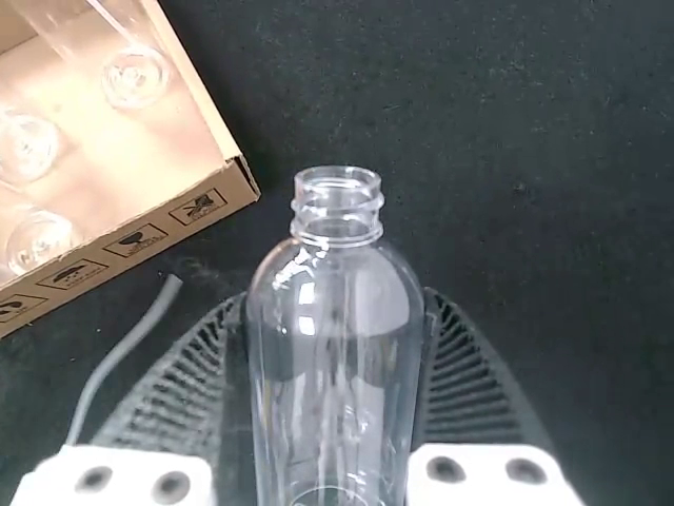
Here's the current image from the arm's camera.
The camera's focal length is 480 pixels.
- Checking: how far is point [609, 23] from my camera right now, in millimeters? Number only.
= 250
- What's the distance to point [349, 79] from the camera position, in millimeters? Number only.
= 255
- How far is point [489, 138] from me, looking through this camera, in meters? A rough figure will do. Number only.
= 0.24
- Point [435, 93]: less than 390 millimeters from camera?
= yes
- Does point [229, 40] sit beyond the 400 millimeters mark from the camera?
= no
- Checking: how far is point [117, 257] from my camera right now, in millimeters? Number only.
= 220
